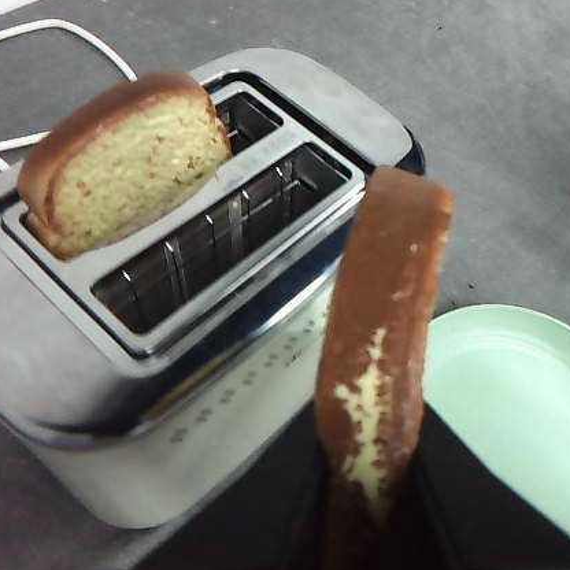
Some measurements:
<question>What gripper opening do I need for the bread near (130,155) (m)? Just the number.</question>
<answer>0.063</answer>
